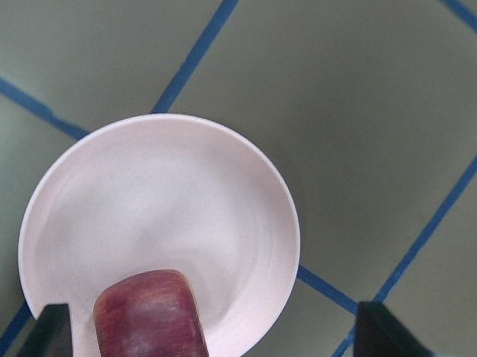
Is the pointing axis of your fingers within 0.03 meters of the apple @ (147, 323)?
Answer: no
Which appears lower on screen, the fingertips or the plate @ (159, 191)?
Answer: the fingertips
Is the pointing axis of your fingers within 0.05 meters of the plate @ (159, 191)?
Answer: yes
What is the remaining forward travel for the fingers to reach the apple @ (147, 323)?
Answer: 0.119 meters
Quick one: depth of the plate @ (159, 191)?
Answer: 0.343 meters
